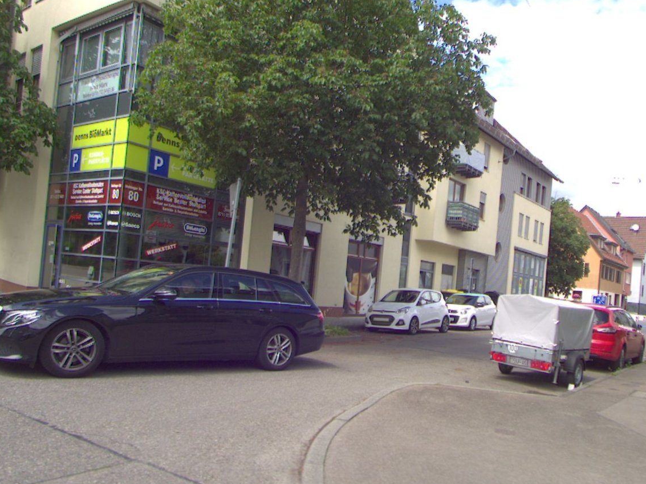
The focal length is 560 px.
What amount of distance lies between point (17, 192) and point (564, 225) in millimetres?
39166

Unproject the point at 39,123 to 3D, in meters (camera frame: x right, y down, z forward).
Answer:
(-7.41, -2.98, 15.83)

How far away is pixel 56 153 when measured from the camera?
1752 cm

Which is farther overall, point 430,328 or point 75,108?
point 430,328

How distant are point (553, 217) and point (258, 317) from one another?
4180 cm

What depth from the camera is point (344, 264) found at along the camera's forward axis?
21.2 metres

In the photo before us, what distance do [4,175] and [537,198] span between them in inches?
1341

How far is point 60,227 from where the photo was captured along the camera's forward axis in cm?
1670

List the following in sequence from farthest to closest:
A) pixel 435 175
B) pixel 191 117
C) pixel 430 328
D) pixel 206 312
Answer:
1. pixel 430 328
2. pixel 435 175
3. pixel 191 117
4. pixel 206 312

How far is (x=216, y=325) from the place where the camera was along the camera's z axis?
786cm

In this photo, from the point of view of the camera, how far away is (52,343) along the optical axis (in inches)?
260

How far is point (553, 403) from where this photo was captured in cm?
759

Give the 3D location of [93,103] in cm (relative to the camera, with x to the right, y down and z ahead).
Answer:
(-614, -358, 1613)

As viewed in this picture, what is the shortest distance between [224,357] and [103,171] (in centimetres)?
917

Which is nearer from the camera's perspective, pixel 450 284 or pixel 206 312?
pixel 206 312

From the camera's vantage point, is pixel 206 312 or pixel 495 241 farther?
pixel 495 241

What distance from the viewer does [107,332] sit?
23.4 ft

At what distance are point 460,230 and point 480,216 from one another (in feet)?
4.11

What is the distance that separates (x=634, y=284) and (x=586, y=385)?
69.0m

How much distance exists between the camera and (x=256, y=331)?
829 cm

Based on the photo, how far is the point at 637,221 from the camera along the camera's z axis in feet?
238

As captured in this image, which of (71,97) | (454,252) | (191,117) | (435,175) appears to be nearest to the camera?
(191,117)

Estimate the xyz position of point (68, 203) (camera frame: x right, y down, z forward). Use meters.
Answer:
(-7.12, -1.01, 16.70)
